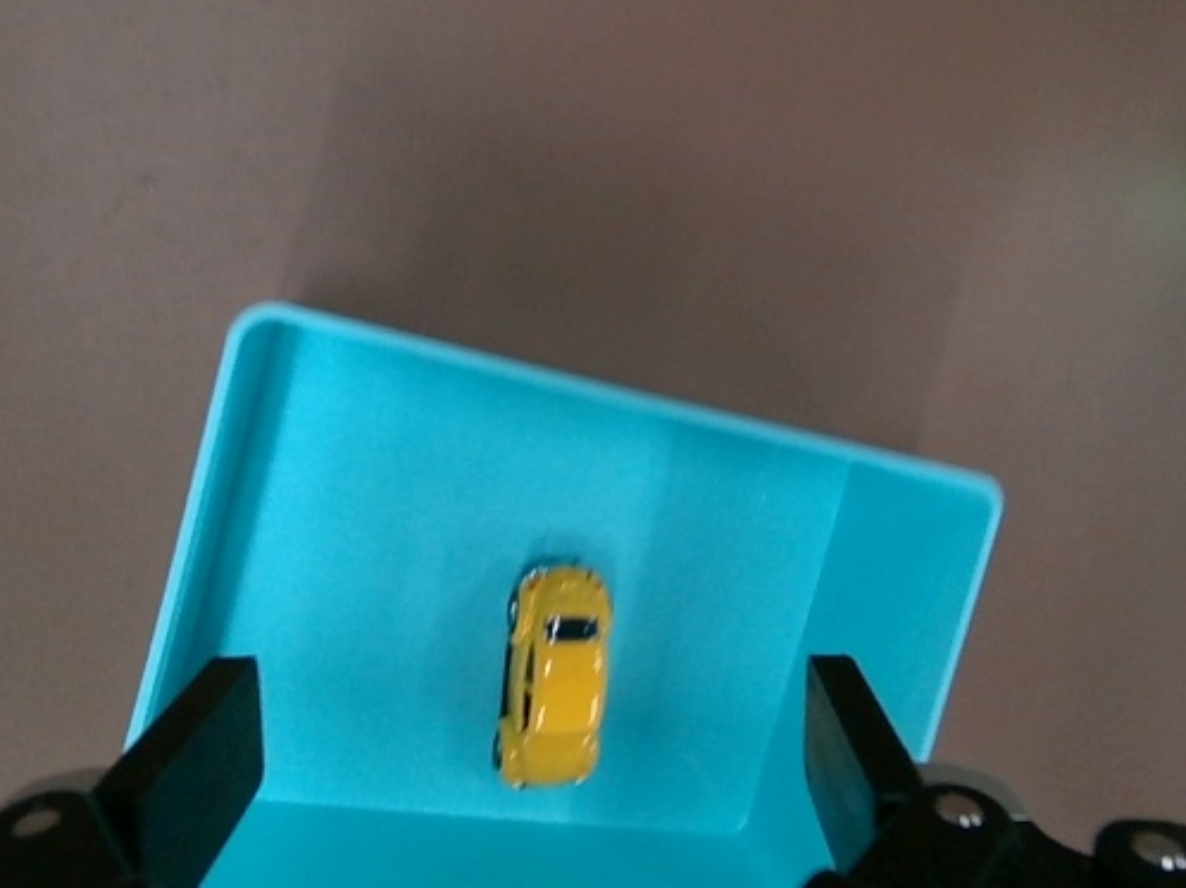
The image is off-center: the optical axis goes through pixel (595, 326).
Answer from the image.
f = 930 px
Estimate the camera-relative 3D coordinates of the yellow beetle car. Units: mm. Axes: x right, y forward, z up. (-16, 406, -122)
